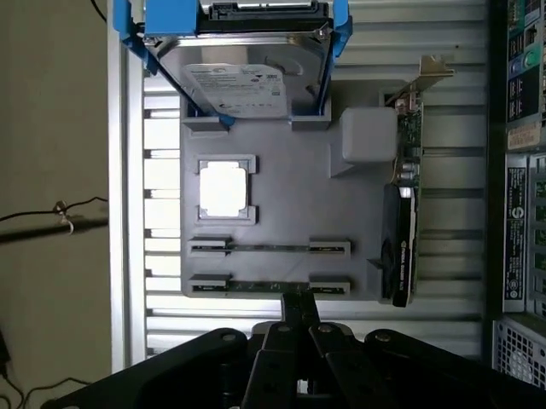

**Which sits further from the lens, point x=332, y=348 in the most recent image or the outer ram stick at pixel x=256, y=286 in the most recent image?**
the outer ram stick at pixel x=256, y=286 in the most recent image

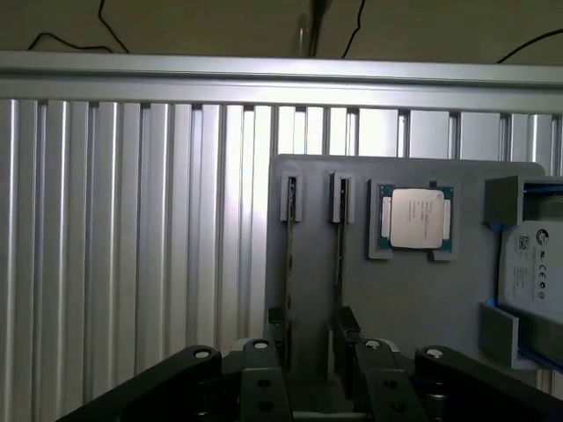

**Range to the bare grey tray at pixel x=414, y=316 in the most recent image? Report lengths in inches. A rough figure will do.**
10 in

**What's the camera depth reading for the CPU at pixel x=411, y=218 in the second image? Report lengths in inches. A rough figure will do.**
10 in

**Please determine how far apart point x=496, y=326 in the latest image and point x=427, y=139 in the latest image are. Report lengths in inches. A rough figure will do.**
6 in

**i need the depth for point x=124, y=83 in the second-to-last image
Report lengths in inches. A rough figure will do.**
13 in

